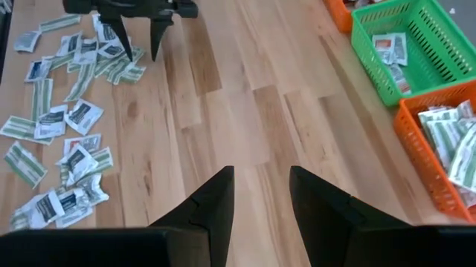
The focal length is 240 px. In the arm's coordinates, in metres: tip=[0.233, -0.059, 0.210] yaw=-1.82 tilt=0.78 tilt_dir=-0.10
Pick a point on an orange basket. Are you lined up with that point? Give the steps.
Orange basket: at (448, 96)
Spot straight below the gripper: (276, 216)
Error right in the picture ≈ 0.226 m
Error up in the picture ≈ 0.139 m
Picture right, in the arm's axes = (cos(yaw), sin(yaw)) = (cos(-1.82), sin(-1.82)) = (-0.247, -0.969)
Picture up, in the arm's axes = (-sin(yaw), cos(yaw)) = (0.969, -0.247)
Move = error right × picture right + error up × picture up = 0.226 × (-0.247, -0.969) + 0.139 × (0.969, -0.247) = (0.079, -0.253) m
New position = tip + move = (0.233, -0.059) + (0.079, -0.253) = (0.312, -0.312) m
Length of the move = √(0.079² + (-0.253)²) = 0.265 m
Lined up (within 0.02 m)? 0.265 ≥ 0.02, so no
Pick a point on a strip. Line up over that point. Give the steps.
Strip: at (24, 163)
Spot straight below the gripper: (276, 216)
Error right in the picture ≈ -0.389 m
Error up in the picture ≈ 0.078 m
Picture right, in the arm's axes = (cos(yaw), sin(yaw)) = (cos(-1.82), sin(-1.82)) = (-0.247, -0.969)
Picture up, in the arm's axes = (-sin(yaw), cos(yaw)) = (0.969, -0.247)
Move = error right × picture right + error up × picture up = -0.389 × (-0.247, -0.969) + 0.078 × (0.969, -0.247) = (0.172, 0.358) m
New position = tip + move = (0.233, -0.059) + (0.172, 0.358) = (0.405, 0.299) m
Length of the move = √(0.172² + 0.358²) = 0.397 m
Lined up already (within 0.02 m)? 0.397 ≥ 0.02, so no
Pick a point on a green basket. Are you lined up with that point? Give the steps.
Green basket: at (440, 67)
Spot straight below the gripper: (276, 216)
Error right in the picture ≈ 0.242 m
Error up in the picture ≈ 0.196 m
Picture right, in the arm's axes = (cos(yaw), sin(yaw)) = (cos(-1.82), sin(-1.82)) = (-0.247, -0.969)
Picture up, in the arm's axes = (-sin(yaw), cos(yaw)) = (0.969, -0.247)
Move = error right × picture right + error up × picture up = 0.242 × (-0.247, -0.969) + 0.196 × (0.969, -0.247) = (0.130, -0.283) m
New position = tip + move = (0.233, -0.059) + (0.130, -0.283) = (0.363, -0.342) m
Length of the move = √(0.130² + (-0.283)²) = 0.311 m
Lined up (within 0.02 m)? 0.311 ≥ 0.02, so no
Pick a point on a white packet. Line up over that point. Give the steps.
White packet: at (82, 118)
Spot straight below the gripper: (276, 216)
Error right in the picture ≈ -0.308 m
Error up in the picture ≈ 0.153 m
Picture right, in the arm's axes = (cos(yaw), sin(yaw)) = (cos(-1.82), sin(-1.82)) = (-0.247, -0.969)
Picture up, in the arm's axes = (-sin(yaw), cos(yaw)) = (0.969, -0.247)
Move = error right × picture right + error up × picture up = -0.308 × (-0.247, -0.969) + 0.153 × (0.969, -0.247) = (0.224, 0.261) m
New position = tip + move = (0.233, -0.059) + (0.224, 0.261) = (0.457, 0.202) m
Length of the move = √(0.224² + 0.261²) = 0.344 m
Lined up already (within 0.02 m)? 0.344 ≥ 0.02, so no
